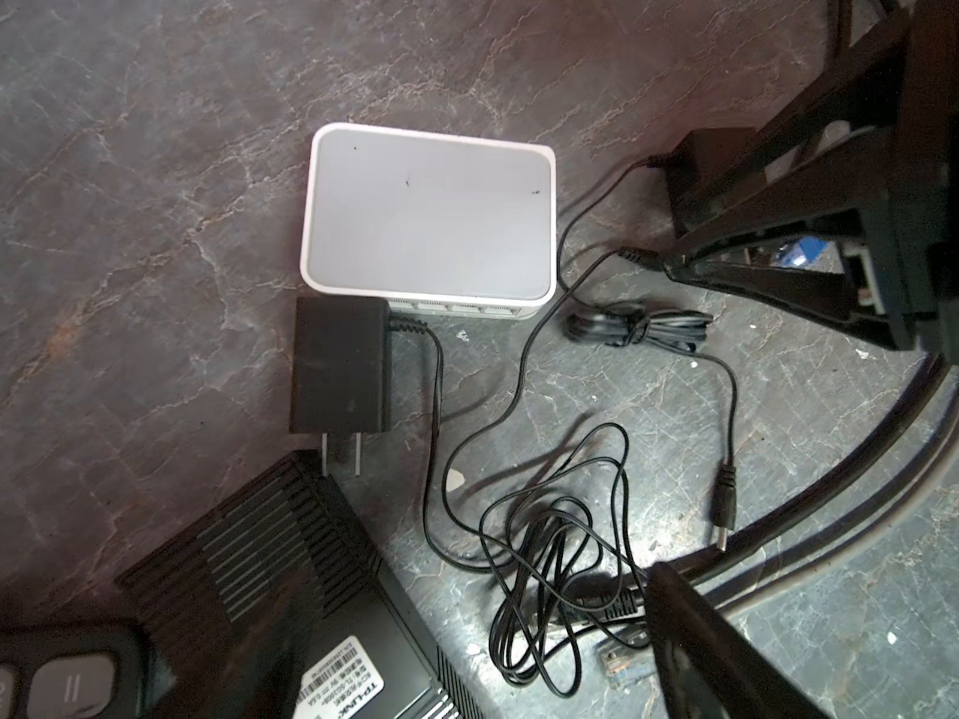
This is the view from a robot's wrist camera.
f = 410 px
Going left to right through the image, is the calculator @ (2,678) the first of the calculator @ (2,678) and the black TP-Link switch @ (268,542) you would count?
yes
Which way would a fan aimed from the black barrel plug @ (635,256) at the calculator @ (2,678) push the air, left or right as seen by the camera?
left
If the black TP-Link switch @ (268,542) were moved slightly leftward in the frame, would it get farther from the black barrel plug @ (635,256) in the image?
yes
